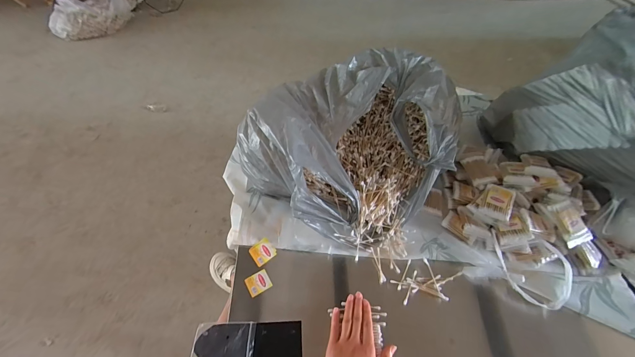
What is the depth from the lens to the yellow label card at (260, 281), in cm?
54.7
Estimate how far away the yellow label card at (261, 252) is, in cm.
58.1
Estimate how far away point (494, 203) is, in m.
0.602
